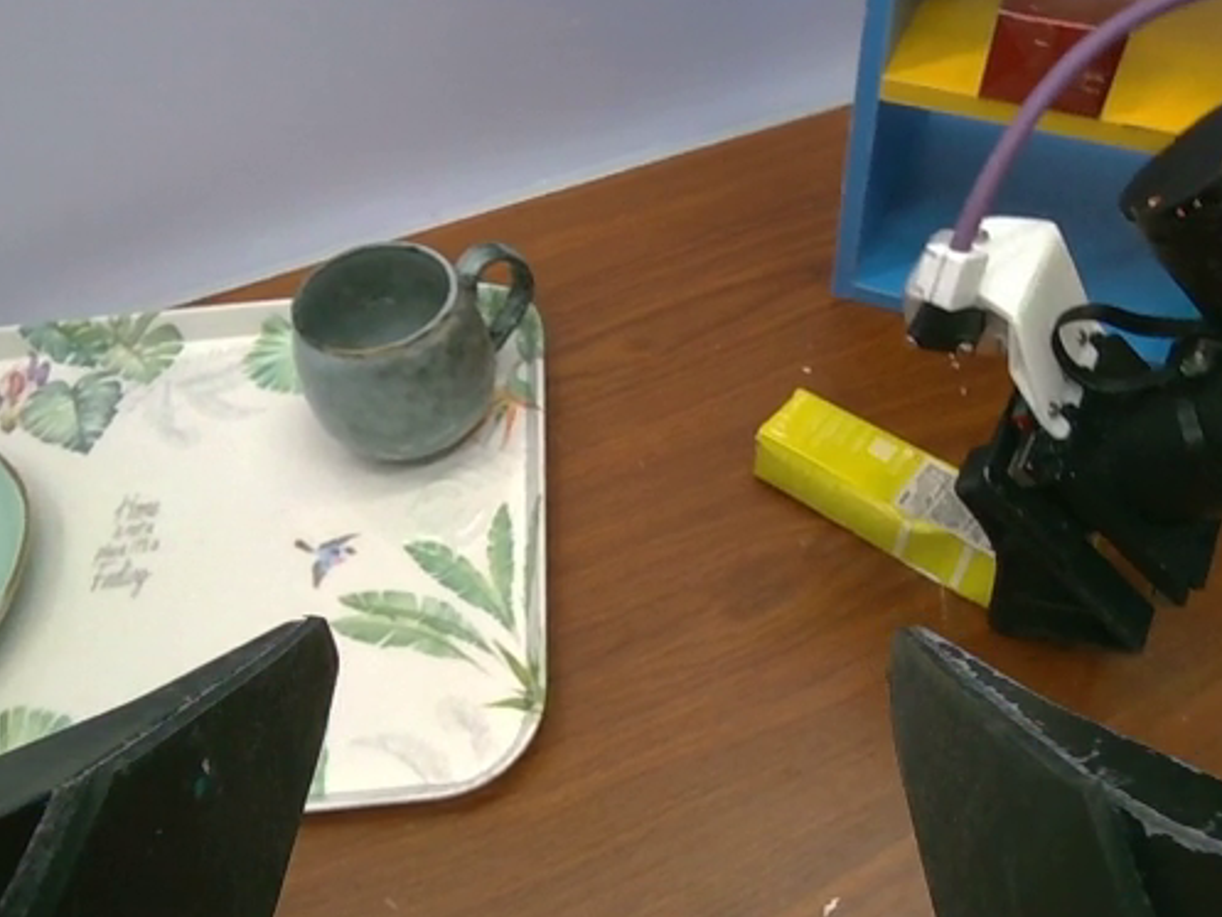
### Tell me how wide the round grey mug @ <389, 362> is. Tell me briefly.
My estimate is 94 millimeters.

